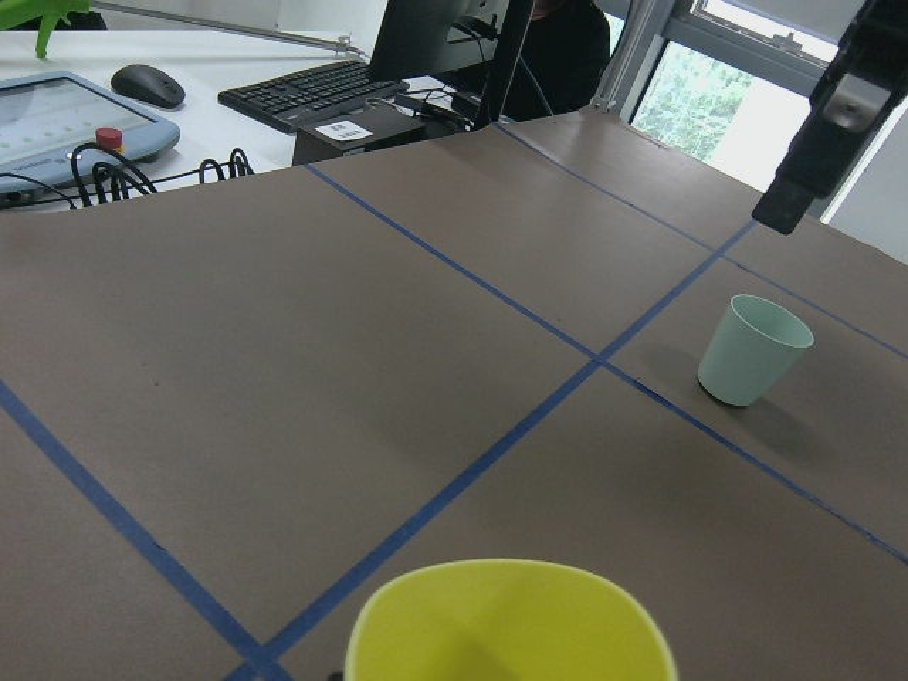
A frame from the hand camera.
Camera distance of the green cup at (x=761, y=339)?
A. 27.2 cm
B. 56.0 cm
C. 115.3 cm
B. 56.0 cm
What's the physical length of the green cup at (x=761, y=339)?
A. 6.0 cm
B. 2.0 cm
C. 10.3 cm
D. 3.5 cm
C. 10.3 cm
